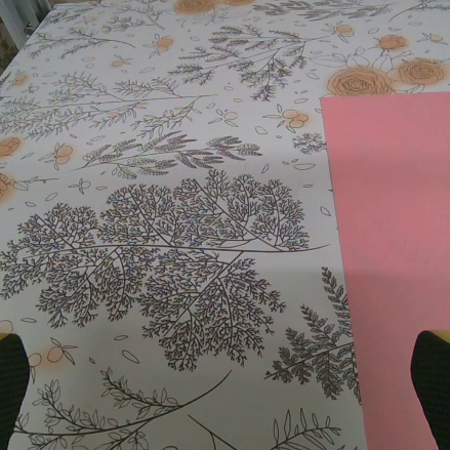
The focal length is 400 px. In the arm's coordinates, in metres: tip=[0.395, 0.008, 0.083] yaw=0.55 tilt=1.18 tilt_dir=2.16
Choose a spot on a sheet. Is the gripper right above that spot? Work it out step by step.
Sheet: at (127, 211)
Spot straight below the gripper: (240, 423)
Error right in the image ≈ -0.056 m
Error up in the image ≈ 0.104 m
Image right, in the arm's axes = (cos(yaw), sin(yaw)) = (cos(0.55), sin(0.55)) = (0.853, 0.523)
Image up, in the arm's axes = (-sin(yaw), cos(yaw)) = (-0.523, 0.853)
Move = error right × image right + error up × image up = -0.056 × (0.853, 0.523) + 0.104 × (-0.523, 0.853) = (-0.102, 0.059) m
New position = tip + move = (0.395, 0.008) + (-0.102, 0.059) = (0.293, 0.067) m
Distance to move = √((-0.102)² + 0.059²) = 0.118 m
Lined up (within 0.02 m)? 0.118 ≥ 0.02, so no
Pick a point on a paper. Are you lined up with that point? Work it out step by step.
Paper: at (435, 168)
Spot straight below the gripper: (240, 423)
Error right in the image ≈ 0.108 m
Error up in the image ≈ 0.115 m
Image right, in the arm's axes = (cos(yaw), sin(yaw)) = (cos(0.55), sin(0.55)) = (0.853, 0.523)
Image up, in the arm's axes = (-sin(yaw), cos(yaw)) = (-0.523, 0.853)
Move = error right × image right + error up × image up = 0.108 × (0.853, 0.523) + 0.115 × (-0.523, 0.853) = (0.032, 0.155) m
New position = tip + move = (0.395, 0.008) + (0.032, 0.155) = (0.427, 0.163) m
Distance to move = √(0.032² + 0.155²) = 0.158 m
Lined up (within 0.02 m)? 0.158 ≥ 0.02, so no
